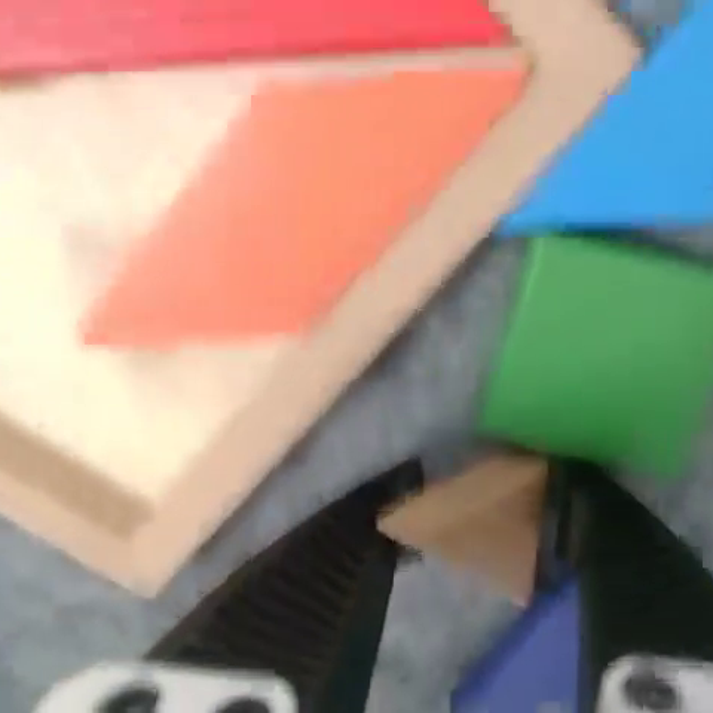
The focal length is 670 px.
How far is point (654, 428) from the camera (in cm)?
11.2
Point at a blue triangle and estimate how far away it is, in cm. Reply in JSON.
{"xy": [658, 125], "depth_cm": 9.1}
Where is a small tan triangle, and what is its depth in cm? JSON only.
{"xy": [474, 520], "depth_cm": 11.2}
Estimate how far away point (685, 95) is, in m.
0.090
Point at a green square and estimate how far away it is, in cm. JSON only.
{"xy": [620, 348], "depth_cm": 10.5}
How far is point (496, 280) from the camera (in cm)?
10.9
